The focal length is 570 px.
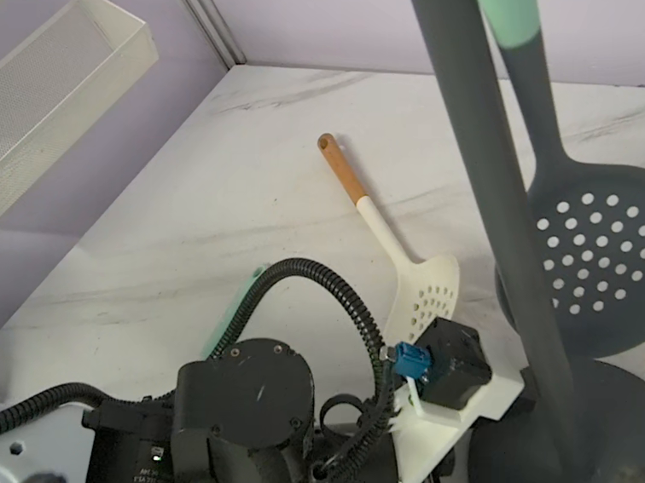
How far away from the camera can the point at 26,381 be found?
2.261ft

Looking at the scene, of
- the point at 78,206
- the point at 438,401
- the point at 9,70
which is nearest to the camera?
the point at 438,401

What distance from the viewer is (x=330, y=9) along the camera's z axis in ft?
2.48

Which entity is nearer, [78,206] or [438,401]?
[438,401]

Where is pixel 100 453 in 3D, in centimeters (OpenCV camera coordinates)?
(-11.7, 10.2, 31.9)

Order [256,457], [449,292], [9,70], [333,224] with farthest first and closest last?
[9,70]
[333,224]
[449,292]
[256,457]

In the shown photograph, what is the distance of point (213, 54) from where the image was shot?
37.83 inches

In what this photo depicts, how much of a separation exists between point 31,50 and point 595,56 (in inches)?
26.87

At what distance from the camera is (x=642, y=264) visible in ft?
0.98

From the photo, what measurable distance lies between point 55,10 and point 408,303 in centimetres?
61.3

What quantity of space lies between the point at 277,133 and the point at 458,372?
1.760ft

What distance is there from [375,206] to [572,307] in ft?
1.01

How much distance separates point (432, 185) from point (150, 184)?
0.44m

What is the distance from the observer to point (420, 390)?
300 millimetres

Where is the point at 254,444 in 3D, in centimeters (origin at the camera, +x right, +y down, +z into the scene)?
(-3.0, 8.3, 27.1)

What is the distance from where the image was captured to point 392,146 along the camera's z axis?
2.129 feet

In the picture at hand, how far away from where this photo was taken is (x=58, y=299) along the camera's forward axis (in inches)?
29.90

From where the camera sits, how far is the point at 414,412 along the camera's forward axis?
0.31 m

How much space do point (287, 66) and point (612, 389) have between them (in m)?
0.69

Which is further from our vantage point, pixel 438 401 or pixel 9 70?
pixel 9 70

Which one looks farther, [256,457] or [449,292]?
[449,292]

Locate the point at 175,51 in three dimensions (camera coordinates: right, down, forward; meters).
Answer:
(-0.239, -0.292, 0.911)

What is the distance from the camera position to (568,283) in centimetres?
31.0
